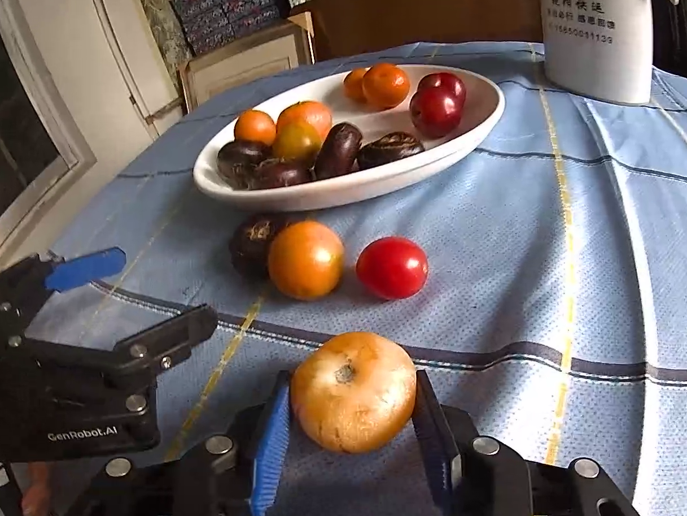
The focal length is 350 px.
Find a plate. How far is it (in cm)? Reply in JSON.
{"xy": [441, 155], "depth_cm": 17.1}
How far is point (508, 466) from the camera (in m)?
0.07
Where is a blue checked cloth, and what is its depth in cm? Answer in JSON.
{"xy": [610, 306], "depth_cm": 12.7}
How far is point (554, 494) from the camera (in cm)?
6.2
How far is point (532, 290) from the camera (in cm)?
14.3
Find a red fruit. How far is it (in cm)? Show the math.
Position in the image: (390, 267)
Endpoints: (355, 268), (428, 268)
Size in pixels = 428 - 355 = 73 px
Actual size: about 3.2 cm
Distance from the camera = focal length * actual size / size in pixels = 350 * 3.2 / 73 = 15.3 cm
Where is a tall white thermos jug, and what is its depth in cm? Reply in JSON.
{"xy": [594, 61], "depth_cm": 23.4}
